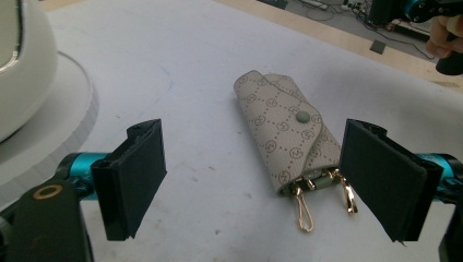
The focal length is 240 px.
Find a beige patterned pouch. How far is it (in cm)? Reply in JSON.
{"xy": [299, 149], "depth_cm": 15.6}
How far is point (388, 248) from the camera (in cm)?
15.1
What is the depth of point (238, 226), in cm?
14.5
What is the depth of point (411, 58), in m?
0.356
